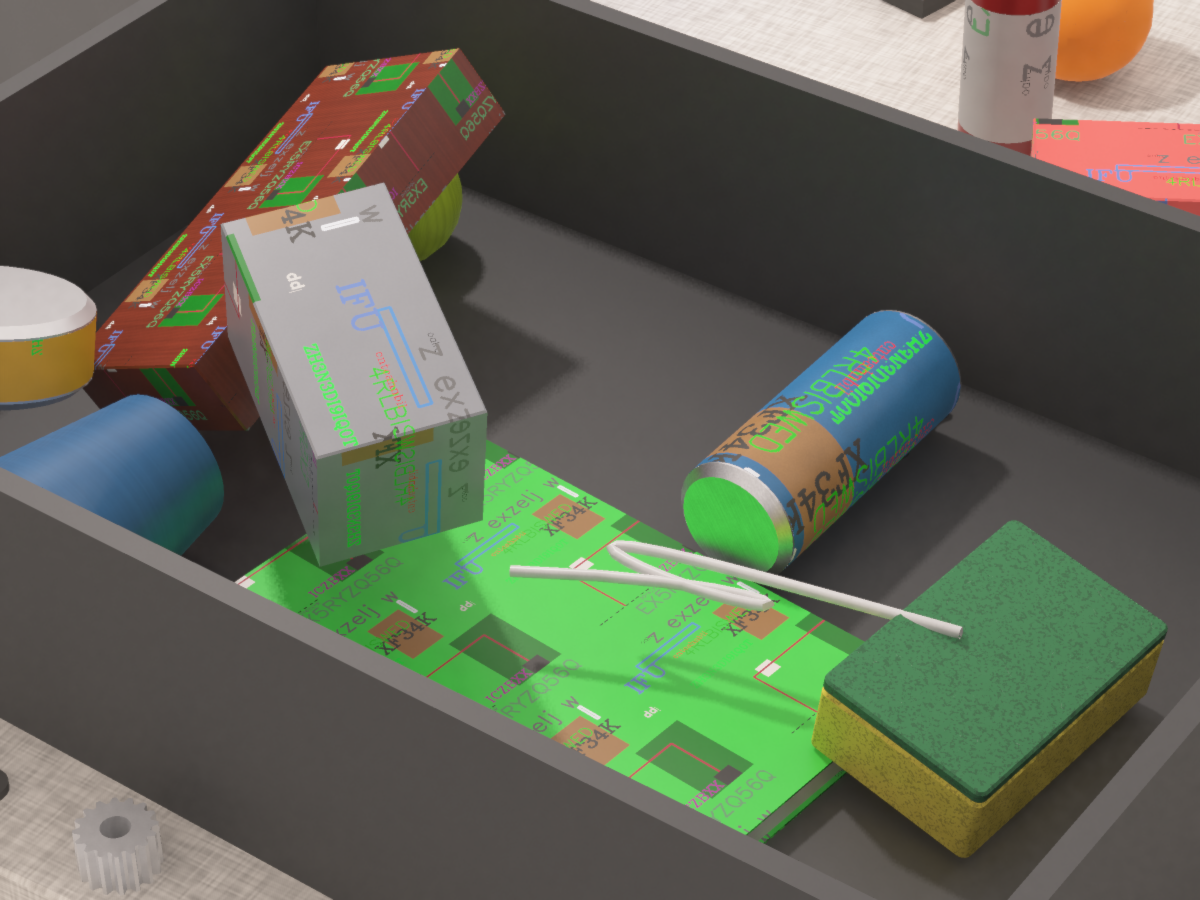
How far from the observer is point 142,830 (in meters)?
1.140

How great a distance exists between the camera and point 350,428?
1150mm

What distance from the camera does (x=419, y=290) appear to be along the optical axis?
118.9cm

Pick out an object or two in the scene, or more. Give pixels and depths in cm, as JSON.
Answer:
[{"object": "box", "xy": [298, 161], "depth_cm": 134.3}]

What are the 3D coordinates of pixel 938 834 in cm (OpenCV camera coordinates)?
(12.1, 13.8, 114.5)

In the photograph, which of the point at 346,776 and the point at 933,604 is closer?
the point at 346,776

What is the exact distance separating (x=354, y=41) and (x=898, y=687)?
1.633 ft

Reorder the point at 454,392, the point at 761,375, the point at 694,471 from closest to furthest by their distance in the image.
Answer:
the point at 454,392 < the point at 694,471 < the point at 761,375

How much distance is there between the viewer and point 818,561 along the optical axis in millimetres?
1279

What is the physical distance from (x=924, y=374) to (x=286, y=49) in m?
0.373

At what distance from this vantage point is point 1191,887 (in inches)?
42.88

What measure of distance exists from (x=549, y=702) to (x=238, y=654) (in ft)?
0.486

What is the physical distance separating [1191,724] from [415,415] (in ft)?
0.997

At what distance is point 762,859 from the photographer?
3.225 feet

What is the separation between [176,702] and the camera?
1134mm

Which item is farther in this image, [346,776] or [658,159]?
[658,159]

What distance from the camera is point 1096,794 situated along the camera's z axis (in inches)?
46.10

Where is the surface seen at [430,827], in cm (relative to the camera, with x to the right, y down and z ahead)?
(-5.7, 12.7, 107.7)
